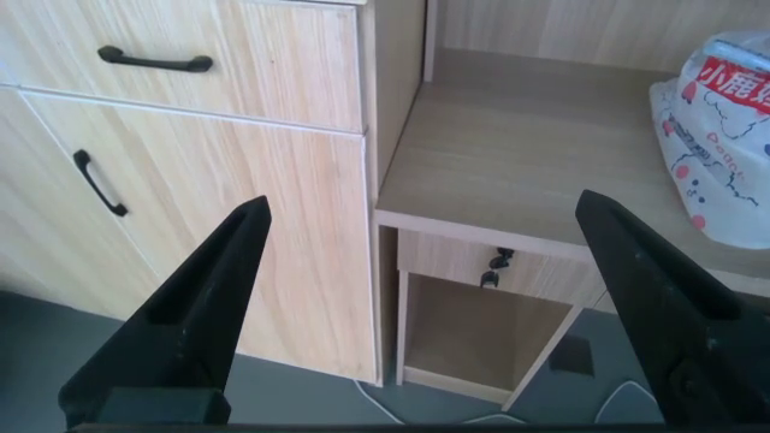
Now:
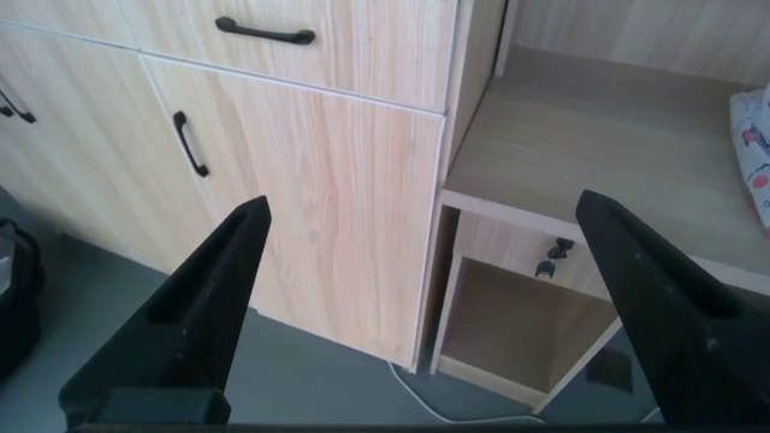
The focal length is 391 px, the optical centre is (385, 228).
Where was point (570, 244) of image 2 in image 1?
[511, 253]
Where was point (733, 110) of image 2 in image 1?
[652, 100]
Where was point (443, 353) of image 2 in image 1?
[406, 364]
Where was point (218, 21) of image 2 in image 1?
[101, 51]
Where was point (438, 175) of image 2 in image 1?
[368, 195]
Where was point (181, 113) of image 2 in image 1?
[82, 152]
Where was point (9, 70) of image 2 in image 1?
out of view
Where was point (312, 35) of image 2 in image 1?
[208, 61]
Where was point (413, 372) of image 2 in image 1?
[379, 386]
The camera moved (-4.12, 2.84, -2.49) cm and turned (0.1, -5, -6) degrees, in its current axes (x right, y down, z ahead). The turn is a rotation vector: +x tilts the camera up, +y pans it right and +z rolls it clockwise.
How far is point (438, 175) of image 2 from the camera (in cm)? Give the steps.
Match in image 1: (368, 195)
Lens distortion: small
Without the rotation = (368, 195) rotated by (-0.1, 5, 6) degrees = (406, 196)
Parallax in x = 406 - 438 = -32 px
Pixels from centre = 406 - 385 = 21 px
Depth = (focal length * move right - pixels from centre * move ahead) / parallax = (391 * (-4.12) - 21 * (-2.49)) / (-32) = (-1610.92 - (-52.29)) / (-32) = -1558.63 / (-32) = 48.7 cm
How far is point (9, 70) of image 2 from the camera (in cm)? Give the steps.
Match in image 1: out of view, so can't triangulate
Estimated depth ≈ 65.2 cm
